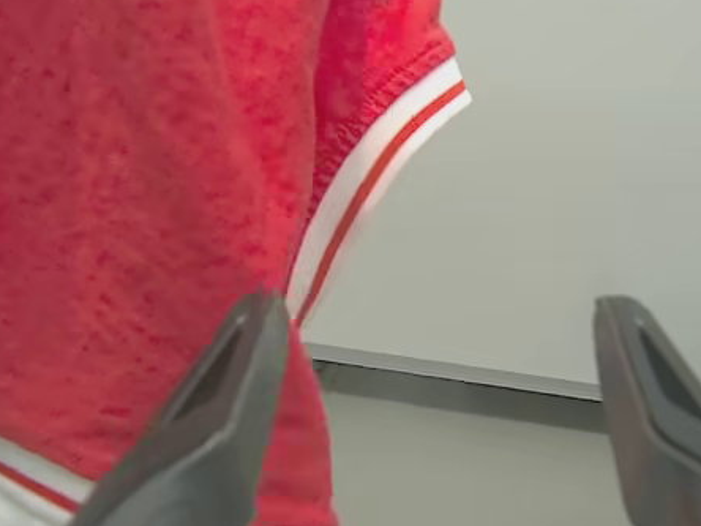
The spot at (x=472, y=522) is more remote from the camera than the hanging garment near (x=68, y=81) by 56.2 centimetres.
The spot at (x=670, y=217) has a depth from the camera of 63.6 centimetres.
The picture puts the spot at (x=630, y=214) at a depth of 64.4 centimetres.
Seen from the camera, of the spot at (x=682, y=56) and the spot at (x=439, y=275) the further one is the spot at (x=439, y=275).
Seen from the camera, the spot at (x=477, y=33) lies at a depth of 60.4 centimetres.
